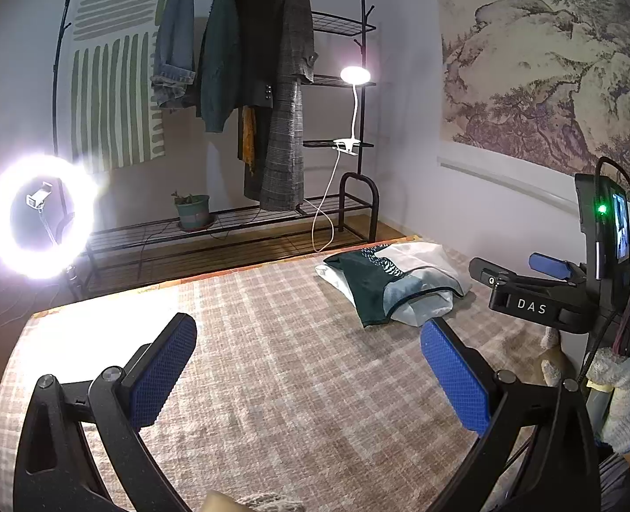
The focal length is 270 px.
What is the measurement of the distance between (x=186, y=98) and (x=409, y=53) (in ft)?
4.03

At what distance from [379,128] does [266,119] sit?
1.00 meters

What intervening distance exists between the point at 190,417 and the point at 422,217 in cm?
146.1

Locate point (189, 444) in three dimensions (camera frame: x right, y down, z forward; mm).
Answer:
(-138, 216, 225)

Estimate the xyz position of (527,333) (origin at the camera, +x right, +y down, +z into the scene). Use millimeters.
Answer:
(415, 157, 390)

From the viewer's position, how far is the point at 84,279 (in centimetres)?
95.4

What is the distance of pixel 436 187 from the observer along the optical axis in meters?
1.29

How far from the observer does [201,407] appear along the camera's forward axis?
10.97 inches

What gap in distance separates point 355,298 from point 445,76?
1.22 meters

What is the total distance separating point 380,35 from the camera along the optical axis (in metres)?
1.27

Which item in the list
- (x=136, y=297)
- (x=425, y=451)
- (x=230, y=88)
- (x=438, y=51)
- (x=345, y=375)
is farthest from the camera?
(x=438, y=51)

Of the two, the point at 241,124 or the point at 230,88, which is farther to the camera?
the point at 241,124

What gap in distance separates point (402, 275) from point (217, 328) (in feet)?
1.13

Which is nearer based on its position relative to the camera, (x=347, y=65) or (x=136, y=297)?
(x=136, y=297)

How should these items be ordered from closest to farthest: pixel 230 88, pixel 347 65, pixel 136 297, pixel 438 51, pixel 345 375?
pixel 345 375 → pixel 136 297 → pixel 230 88 → pixel 438 51 → pixel 347 65

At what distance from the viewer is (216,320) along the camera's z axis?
1.431 feet

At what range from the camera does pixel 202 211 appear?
1022 millimetres

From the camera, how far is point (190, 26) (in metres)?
0.54

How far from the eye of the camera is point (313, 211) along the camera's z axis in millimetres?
1257

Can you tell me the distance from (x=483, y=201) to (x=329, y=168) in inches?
37.92

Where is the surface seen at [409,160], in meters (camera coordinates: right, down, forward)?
(0.549, -0.547, 1.425)

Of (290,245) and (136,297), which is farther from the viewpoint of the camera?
(290,245)

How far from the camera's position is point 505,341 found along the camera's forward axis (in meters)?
0.38
